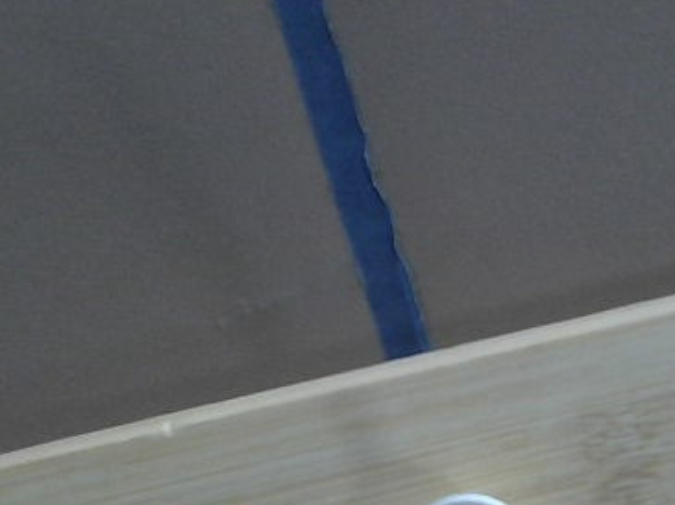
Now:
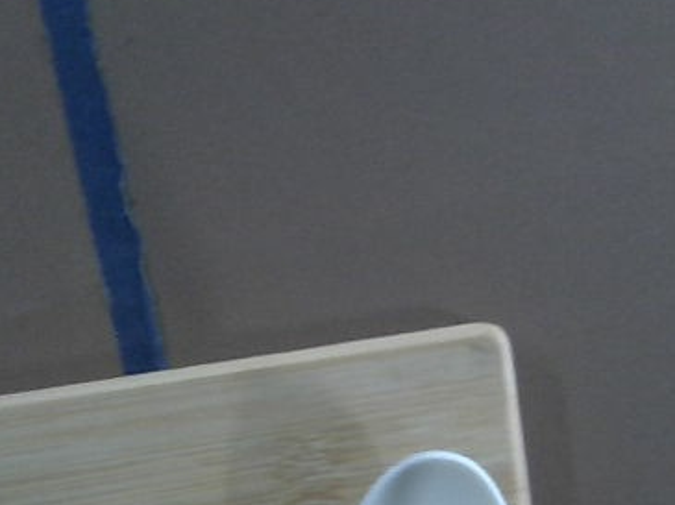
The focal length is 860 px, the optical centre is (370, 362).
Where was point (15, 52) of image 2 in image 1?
[243, 21]
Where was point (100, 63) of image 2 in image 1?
[334, 24]
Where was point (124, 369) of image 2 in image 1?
[386, 353]
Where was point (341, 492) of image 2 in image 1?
[657, 470]
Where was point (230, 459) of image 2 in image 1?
[532, 441]
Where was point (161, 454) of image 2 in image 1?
[458, 441]
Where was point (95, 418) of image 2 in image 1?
[383, 408]
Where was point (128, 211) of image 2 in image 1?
[378, 182]
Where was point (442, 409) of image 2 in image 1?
out of view
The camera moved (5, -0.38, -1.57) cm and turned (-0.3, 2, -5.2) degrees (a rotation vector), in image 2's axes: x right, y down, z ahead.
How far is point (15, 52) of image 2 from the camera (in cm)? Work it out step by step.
Match in image 1: (243, 21)
Lens distortion: small
Without the rotation = (243, 21) rotated by (0.3, -2, 5.2) degrees = (244, 2)
Disparity in x = 244 - 15 = 229 px
Pixels from centre = 244 - 370 = -126 px
Depth = (focal length * move right - pixels from centre * move ahead) / disparity = (860 * 5 - (-126) * (-1.57)) / 229 = (4300 - 197.82) / 229 = 4102.18 / 229 = 17.9 cm
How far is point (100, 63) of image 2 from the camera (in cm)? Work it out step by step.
Match in image 1: (334, 24)
Lens distortion: small
Without the rotation = (334, 24) rotated by (0.3, -2, 5.2) degrees = (335, 15)
Disparity in x = 335 - 100 = 235 px
Pixels from centre = 335 - 370 = -35 px
Depth = (focal length * move right - pixels from centre * move ahead) / disparity = (860 * 5 - (-35) * (-1.57)) / 235 = (4300 - 54.95) / 235 = 4245.05 / 235 = 18.1 cm
